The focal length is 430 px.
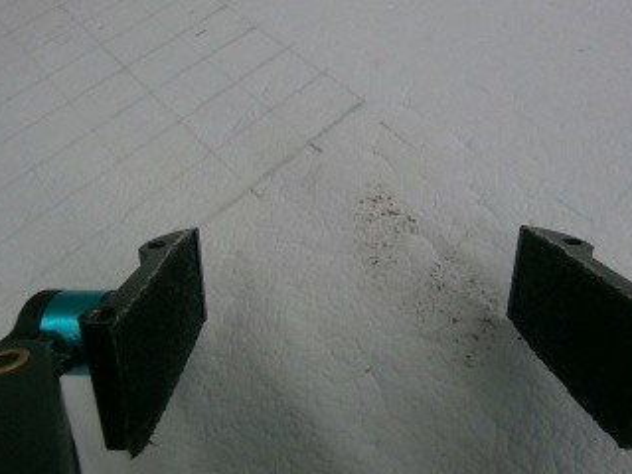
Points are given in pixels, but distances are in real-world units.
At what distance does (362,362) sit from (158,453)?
50 millimetres

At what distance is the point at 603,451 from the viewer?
87 mm

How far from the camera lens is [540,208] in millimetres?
116

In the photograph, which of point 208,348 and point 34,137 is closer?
point 208,348

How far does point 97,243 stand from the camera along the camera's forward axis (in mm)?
123

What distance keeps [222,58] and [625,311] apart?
0.475ft

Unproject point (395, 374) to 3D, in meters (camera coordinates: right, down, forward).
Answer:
(0.018, 0.031, 0.099)

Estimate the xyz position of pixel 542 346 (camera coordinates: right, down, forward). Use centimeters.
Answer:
(4.5, 2.2, 8.6)

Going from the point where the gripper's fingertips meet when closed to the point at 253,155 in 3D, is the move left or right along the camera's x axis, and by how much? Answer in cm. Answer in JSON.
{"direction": "left", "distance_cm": 2.7}

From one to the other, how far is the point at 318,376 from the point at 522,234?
0.178 feet

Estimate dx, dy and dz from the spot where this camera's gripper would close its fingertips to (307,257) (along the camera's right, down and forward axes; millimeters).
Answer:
(-10, -1, 2)

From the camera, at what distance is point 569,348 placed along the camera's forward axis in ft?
0.245

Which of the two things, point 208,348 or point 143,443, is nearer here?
point 143,443

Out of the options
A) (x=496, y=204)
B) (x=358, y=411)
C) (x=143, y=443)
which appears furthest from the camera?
(x=496, y=204)

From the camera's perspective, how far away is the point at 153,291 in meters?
0.071

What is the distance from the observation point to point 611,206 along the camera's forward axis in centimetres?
11.4

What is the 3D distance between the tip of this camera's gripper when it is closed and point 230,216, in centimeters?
3.6

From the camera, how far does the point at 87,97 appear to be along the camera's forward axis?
0.153 meters

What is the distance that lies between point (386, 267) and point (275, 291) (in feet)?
0.096

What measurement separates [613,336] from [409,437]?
0.150ft

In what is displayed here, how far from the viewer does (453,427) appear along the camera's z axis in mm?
92

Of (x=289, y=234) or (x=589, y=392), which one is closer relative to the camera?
(x=589, y=392)

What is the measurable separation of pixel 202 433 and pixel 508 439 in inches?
2.61

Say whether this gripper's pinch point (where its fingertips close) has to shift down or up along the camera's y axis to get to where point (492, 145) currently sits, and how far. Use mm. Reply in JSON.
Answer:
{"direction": "up", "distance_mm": 34}

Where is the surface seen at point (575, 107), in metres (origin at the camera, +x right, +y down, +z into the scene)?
(0.079, -0.040, 0.131)

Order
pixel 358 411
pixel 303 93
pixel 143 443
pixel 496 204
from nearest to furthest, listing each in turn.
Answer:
pixel 143 443
pixel 358 411
pixel 496 204
pixel 303 93

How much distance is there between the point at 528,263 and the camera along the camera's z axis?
0.085 m
